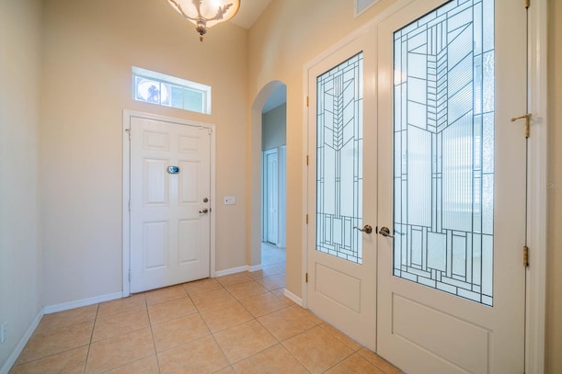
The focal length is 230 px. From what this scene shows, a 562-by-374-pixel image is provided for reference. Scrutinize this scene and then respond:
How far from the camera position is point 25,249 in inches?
81.4

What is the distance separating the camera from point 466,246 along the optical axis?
1.36 meters

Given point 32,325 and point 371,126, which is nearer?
point 371,126

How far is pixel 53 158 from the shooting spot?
2.50m

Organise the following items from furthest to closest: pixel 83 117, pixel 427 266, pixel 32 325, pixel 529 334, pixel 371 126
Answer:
pixel 83 117
pixel 32 325
pixel 371 126
pixel 427 266
pixel 529 334

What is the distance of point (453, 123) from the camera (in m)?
1.41

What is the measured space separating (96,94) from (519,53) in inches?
148

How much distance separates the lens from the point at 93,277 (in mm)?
2711

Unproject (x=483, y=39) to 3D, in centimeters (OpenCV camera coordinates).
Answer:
(117, -86, 129)

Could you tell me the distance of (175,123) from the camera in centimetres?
316

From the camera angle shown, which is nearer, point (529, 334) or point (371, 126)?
point (529, 334)

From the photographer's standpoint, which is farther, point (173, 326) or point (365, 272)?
point (173, 326)

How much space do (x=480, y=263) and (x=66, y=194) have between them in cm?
375

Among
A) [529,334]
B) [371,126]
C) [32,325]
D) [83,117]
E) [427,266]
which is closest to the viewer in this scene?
[529,334]

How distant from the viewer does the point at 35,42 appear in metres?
2.27

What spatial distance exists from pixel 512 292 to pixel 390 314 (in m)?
0.79

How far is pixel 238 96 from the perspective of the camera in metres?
3.71

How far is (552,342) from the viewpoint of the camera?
1.06m

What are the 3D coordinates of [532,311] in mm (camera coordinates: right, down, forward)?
(1237, 615, 1098)

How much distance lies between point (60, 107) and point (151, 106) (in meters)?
0.88

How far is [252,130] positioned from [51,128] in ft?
7.74

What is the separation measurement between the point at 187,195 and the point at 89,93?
1.60 m

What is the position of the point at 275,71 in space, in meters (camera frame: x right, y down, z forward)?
(-0.07, -1.57, 3.08)
